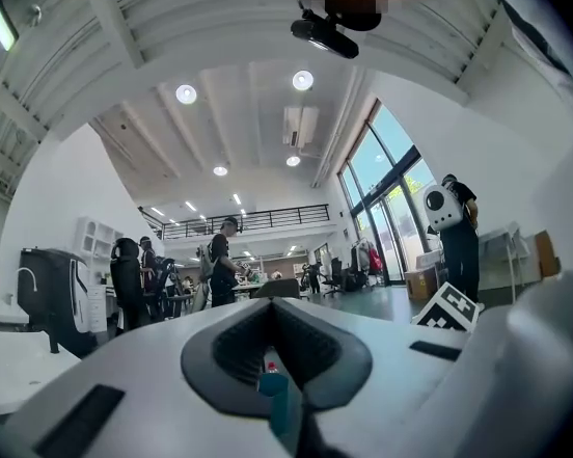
Can you tell me whether the point at (x=373, y=237) or the point at (x=198, y=166) is closer to the camera?
the point at (x=373, y=237)
Tell me the distance between the point at (x=377, y=275) and the point at (x=225, y=204).
6.68 m
In three-dimensional space, how far apart are the point at (x=198, y=166) and the point at (x=172, y=218)?
3.13 m
